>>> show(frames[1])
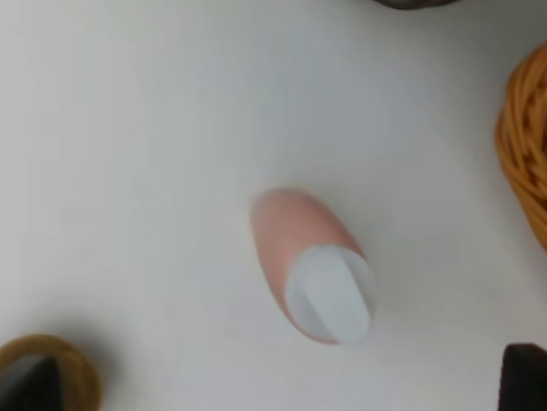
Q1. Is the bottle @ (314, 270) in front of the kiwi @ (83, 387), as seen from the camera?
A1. Yes.

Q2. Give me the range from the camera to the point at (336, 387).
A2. 0.310 meters.

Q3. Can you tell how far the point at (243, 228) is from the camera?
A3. 0.298 meters.

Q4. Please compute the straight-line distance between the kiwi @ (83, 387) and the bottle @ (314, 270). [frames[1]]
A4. 0.120 meters.

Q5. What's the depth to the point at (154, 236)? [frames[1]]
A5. 0.293 meters.

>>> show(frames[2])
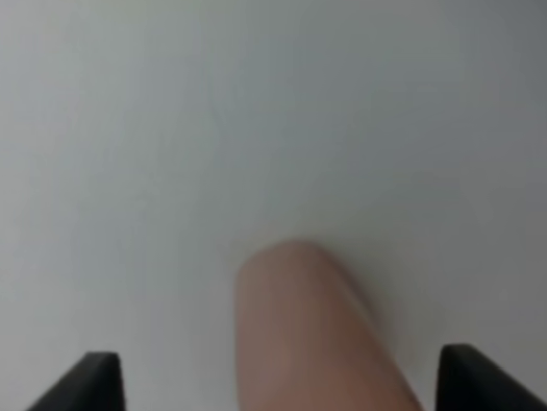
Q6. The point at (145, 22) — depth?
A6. 0.151 meters.

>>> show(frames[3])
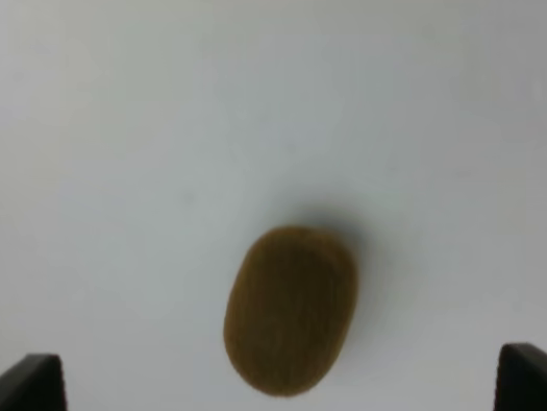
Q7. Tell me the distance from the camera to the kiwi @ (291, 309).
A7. 0.247 meters.

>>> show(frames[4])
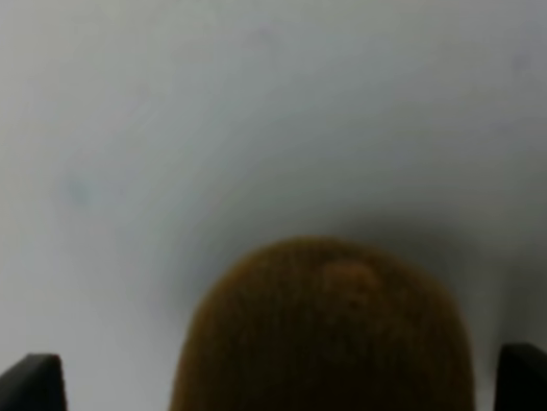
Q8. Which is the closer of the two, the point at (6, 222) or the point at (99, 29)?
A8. The point at (99, 29).

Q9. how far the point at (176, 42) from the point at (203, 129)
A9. 0.019 meters.

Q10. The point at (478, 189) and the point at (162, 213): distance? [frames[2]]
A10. 0.086 meters.

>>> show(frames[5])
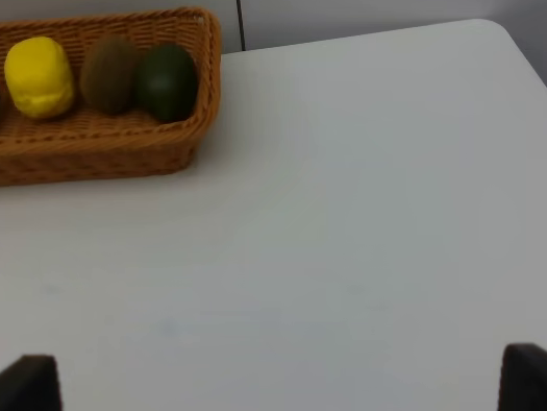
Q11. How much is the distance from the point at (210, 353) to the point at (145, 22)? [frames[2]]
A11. 0.088 meters.

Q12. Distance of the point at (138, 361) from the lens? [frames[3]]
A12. 0.324 meters.

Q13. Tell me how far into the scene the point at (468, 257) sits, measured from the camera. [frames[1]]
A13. 0.315 meters.

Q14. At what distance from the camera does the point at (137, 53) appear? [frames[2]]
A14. 0.153 meters.

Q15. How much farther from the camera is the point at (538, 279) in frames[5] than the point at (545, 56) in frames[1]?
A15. 0.202 meters.

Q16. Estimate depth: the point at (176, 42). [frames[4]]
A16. 0.132 meters.

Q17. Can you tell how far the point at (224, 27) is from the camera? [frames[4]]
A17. 0.129 meters.

